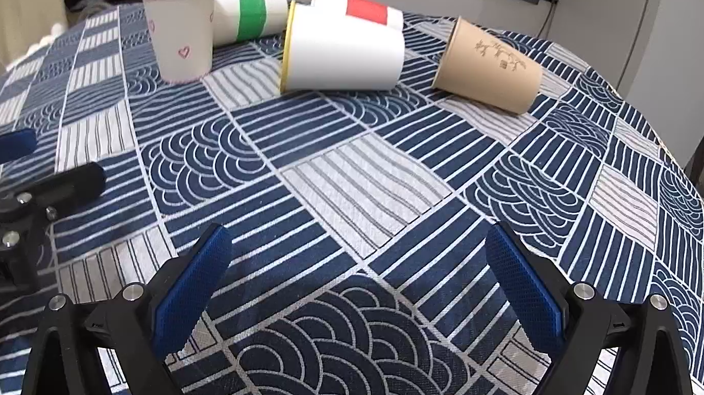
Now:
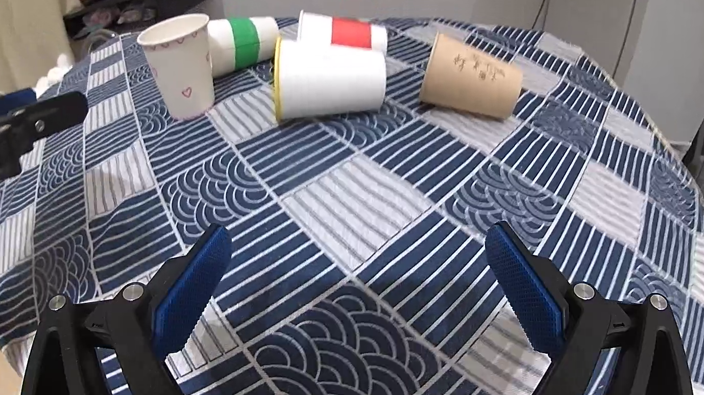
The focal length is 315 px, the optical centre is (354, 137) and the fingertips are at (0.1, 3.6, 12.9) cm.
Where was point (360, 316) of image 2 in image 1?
[372, 313]
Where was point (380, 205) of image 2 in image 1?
[394, 187]
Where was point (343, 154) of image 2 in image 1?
[352, 130]
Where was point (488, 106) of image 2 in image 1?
[506, 98]
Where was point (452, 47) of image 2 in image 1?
[474, 32]
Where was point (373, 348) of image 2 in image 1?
[390, 353]
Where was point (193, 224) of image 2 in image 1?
[173, 191]
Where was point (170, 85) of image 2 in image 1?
[166, 43]
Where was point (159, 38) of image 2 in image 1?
out of view
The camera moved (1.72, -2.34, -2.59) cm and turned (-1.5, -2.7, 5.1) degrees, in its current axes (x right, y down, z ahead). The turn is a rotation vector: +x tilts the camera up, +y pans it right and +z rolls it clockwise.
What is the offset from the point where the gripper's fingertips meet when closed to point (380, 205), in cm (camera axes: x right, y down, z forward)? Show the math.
Match in image 1: (394, 187)
Lens distortion: small
Corrected for the turn = (394, 187) rotated by (1.5, 2.7, -5.1) degrees = (413, 175)
Disparity in x = 413 − 380 = 33 px
Pixels from centre = 413 − 354 = 59 px
Depth = (focal length × move right − pixels from centre × move ahead) ÷ disparity = (315 × 1.72 − 59 × (-2.59)) ÷ 33 = (541.8 − (-152.81)) ÷ 33 = 694.61 ÷ 33 = 21.0 cm
Right of the camera = (x − centre x) × depth ÷ focal length = (380 − 354) × 21.0 ÷ 315 = 1.7 cm
Down from the camera = (y − centre y) × depth ÷ focal length = (205 − 137) × 21.0 ÷ 315 = 4.5 cm
From the fingertips = (right, down, depth) − fingertips = (1.7, 4.5, 21.0) − (0.1, 3.6, 12.9) = (1.6, 0.9, 8.1) cm
If I closed now, would that point be between the fingertips? no
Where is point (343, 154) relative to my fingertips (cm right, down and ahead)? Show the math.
Match in image 1: (352, 130)
Lens distortion: small
Corrected for the turn = (352, 130) rotated by (1.5, 2.7, -5.1) degrees = (366, 121)
Disparity in y = 121 − 154 = -33 px
Pixels from centre = 121 − 137 = -16 px
Depth = (focal length × move down − pixels from centre × move ahead) ÷ disparity = (315 × (-2.34) − (-16) × (-2.59)) ÷ (-33) = (-737.1 − 41.44) ÷ (-33) = -778.54 ÷ (-33) = 23.6 cm
Right of the camera = (x − centre x) × depth ÷ focal length = (343 − 354) × 23.6 ÷ 315 = -0.8 cm
Down from the camera = (y − centre y) × depth ÷ focal length = (154 − 137) × 23.6 ÷ 315 = 1.3 cm
From the fingertips = (right, down, depth) − fingertips = (-0.8, 1.3, 23.6) − (0.1, 3.6, 12.9) = (-0.9, -2.3, 10.7) cm
If I closed now, would that point be between the fingertips? no
